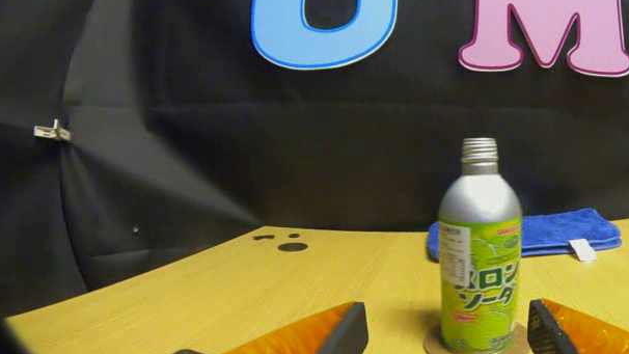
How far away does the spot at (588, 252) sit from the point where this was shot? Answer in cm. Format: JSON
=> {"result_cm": 36.1}
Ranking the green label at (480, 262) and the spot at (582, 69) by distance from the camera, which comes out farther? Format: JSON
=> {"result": "spot at (582, 69)"}
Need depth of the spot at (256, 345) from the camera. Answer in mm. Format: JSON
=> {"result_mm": 113}
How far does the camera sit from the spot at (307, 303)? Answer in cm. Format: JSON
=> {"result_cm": 37.2}
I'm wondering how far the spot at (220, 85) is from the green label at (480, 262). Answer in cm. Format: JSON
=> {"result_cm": 62.0}
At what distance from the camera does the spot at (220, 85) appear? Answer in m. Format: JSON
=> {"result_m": 0.656}
